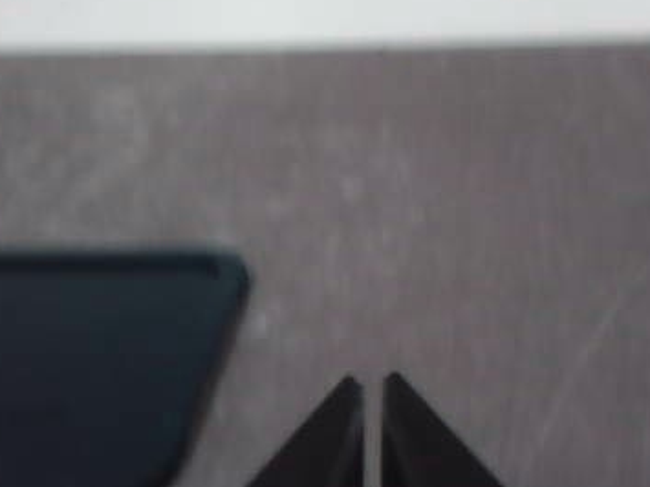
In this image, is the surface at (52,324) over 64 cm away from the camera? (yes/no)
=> No
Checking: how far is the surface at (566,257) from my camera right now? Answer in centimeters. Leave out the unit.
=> 39.7
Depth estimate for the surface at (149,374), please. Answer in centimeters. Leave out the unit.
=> 33.8
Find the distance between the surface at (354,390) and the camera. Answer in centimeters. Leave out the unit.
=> 11.5
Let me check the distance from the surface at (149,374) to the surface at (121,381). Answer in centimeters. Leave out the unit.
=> 1.1
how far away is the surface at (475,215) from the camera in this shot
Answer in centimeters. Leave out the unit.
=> 43.6
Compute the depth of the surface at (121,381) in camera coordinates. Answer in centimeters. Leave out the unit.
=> 33.6
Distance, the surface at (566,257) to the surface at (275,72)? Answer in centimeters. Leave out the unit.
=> 33.5
